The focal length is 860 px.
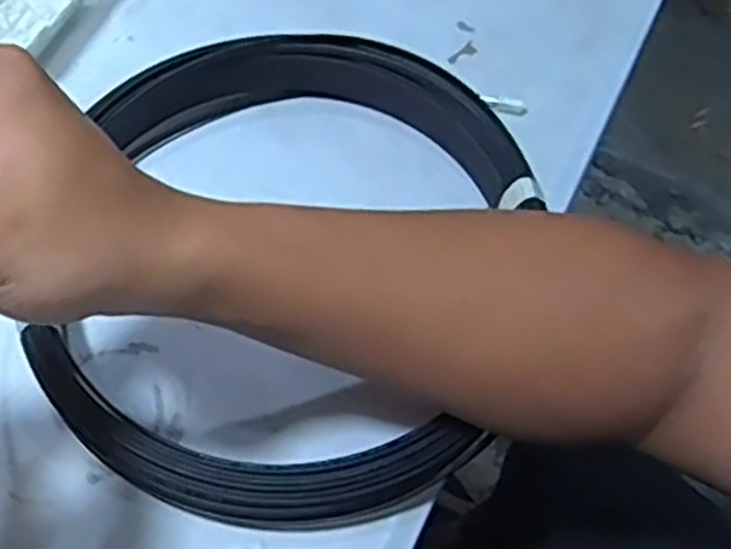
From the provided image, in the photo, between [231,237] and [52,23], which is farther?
[52,23]

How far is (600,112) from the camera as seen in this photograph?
0.539m

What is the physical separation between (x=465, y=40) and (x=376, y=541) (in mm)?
325

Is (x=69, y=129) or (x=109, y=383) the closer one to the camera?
(x=69, y=129)

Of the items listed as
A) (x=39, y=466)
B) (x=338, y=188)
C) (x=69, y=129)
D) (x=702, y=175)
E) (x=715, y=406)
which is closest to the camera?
(x=69, y=129)

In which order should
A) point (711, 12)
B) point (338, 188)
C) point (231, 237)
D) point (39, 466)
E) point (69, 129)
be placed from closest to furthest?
point (69, 129) < point (231, 237) < point (39, 466) < point (338, 188) < point (711, 12)

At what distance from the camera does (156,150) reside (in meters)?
0.540

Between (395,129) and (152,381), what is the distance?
0.697 feet

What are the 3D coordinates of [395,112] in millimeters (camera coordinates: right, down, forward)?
(17, -98, 527)

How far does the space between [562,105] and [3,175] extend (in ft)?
1.239

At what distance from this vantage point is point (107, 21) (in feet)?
1.853

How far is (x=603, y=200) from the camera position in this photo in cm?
138.3

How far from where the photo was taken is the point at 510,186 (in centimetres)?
47.1

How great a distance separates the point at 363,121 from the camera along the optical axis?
21.06 inches

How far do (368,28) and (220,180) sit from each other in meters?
0.140

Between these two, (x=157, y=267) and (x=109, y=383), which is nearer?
(x=157, y=267)

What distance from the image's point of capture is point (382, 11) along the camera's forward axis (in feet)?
1.877

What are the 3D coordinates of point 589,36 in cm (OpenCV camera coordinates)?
(14.0, -15.1, 56.4)

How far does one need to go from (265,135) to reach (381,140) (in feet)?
0.238

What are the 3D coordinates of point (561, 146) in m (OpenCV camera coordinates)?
(0.116, -0.076, 0.528)

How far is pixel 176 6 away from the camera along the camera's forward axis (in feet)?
1.872

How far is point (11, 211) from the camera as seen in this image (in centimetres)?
24.8

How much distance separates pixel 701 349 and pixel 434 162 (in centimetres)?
21.9
